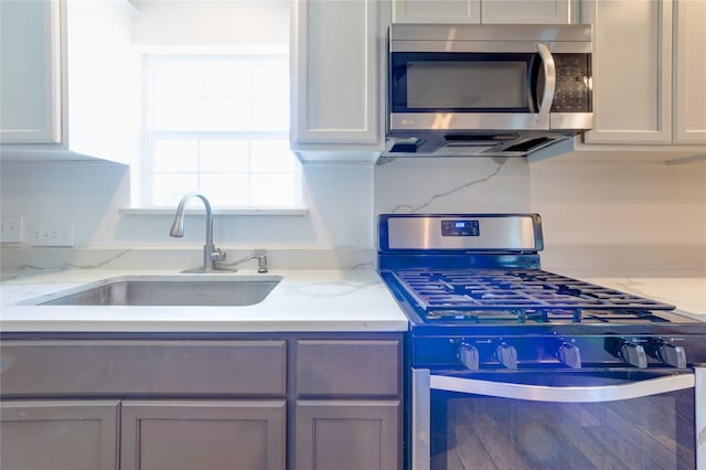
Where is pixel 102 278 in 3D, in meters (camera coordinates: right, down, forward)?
(-0.97, 0.17, 1.43)

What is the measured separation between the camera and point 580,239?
1.63 metres

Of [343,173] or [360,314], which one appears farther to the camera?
[343,173]

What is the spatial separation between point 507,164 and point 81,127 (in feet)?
5.54

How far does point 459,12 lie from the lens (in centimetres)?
128

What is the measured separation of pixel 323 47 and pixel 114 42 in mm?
929

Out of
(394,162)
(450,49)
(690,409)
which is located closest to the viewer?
(690,409)

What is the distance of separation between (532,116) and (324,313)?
893 mm

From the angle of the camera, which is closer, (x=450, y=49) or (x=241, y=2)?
(x=450, y=49)

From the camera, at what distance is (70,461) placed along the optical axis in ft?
2.96

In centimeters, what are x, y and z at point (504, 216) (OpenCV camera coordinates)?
(63, -8, 153)

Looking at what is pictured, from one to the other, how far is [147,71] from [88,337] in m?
1.36

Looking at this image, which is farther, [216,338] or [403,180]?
[403,180]

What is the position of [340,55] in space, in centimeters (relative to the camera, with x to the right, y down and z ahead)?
(-4, -61, 126)

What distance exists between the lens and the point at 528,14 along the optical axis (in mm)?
1279

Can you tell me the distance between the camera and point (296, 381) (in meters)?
0.90

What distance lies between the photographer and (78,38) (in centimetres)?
132

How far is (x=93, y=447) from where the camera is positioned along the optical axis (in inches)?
35.4

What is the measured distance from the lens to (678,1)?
1.29 metres

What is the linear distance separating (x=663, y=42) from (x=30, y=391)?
7.11ft

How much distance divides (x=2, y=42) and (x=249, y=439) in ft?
5.07

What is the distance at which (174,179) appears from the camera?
1.79 metres

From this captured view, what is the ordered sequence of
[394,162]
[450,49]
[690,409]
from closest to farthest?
[690,409]
[450,49]
[394,162]
